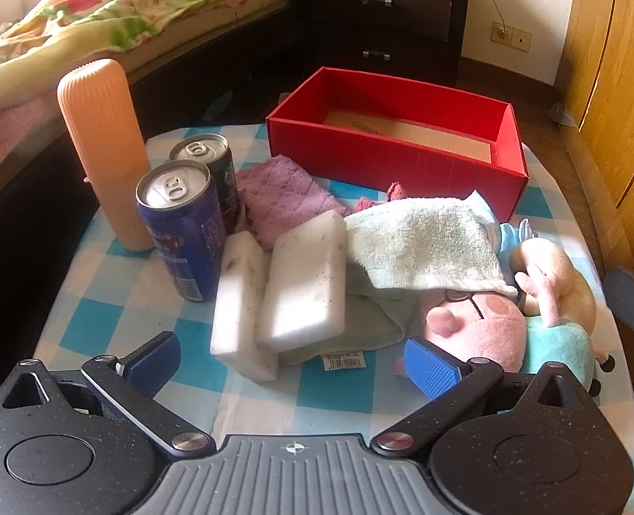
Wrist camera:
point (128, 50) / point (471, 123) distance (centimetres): 55
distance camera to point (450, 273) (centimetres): 22
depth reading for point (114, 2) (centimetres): 43
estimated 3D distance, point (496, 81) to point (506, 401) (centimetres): 150
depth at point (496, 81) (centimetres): 117
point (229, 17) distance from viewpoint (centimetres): 66
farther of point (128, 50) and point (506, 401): point (128, 50)
